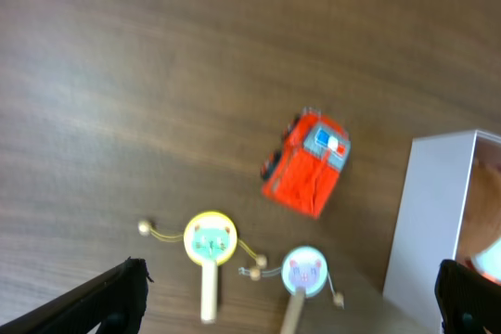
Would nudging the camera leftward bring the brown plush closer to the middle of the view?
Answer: no
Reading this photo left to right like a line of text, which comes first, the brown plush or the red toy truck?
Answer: the red toy truck
